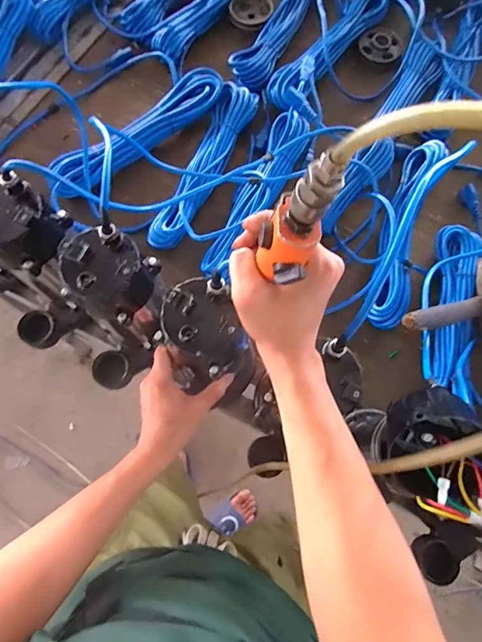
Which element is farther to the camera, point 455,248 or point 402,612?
point 455,248

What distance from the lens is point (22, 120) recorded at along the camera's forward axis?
78.6 cm

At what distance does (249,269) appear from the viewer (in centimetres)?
31.4

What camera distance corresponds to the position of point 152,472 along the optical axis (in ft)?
1.55

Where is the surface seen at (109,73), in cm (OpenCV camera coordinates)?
(-25.9, -48.7, 81.1)

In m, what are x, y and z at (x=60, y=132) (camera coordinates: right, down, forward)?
(-0.349, -0.364, 0.800)

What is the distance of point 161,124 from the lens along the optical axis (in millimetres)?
734

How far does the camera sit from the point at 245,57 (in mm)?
793

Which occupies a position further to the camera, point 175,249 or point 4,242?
point 175,249

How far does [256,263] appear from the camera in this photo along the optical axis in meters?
0.31

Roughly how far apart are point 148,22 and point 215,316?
74.3 cm

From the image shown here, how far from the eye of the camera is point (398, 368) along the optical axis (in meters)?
0.64

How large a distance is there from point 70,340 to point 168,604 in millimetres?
1037

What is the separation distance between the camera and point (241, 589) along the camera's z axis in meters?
0.43

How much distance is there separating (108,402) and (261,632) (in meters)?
1.20

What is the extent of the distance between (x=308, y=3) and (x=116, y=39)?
40.8cm

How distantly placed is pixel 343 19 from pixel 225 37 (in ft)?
0.80

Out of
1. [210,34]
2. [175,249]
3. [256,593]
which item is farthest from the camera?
[210,34]

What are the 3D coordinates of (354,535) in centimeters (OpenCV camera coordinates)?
(7.9, 14.9, 28.6)

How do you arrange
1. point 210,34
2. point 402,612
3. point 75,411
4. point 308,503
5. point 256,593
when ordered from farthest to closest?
point 75,411 → point 210,34 → point 256,593 → point 308,503 → point 402,612

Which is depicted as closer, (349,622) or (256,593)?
(349,622)

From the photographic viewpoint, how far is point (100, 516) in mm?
428

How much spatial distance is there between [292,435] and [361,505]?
0.232 ft
